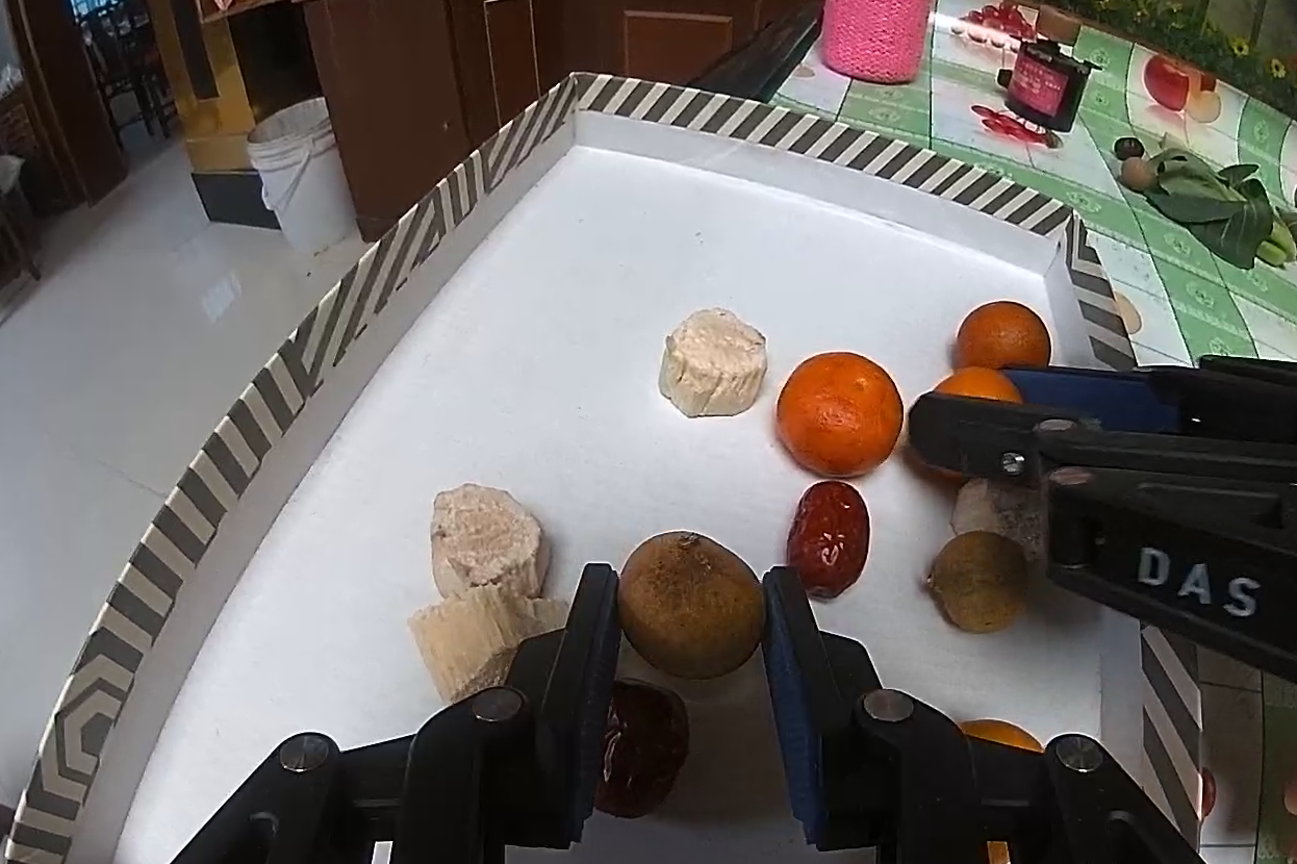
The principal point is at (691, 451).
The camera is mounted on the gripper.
- Hey, could you tell me where the brown kiwi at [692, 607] sits relative to the gripper camera? Give me x, y, z in centimetres, with the axes defined as x right, y down, z forward.
= (0.1, 2.9, 10.4)
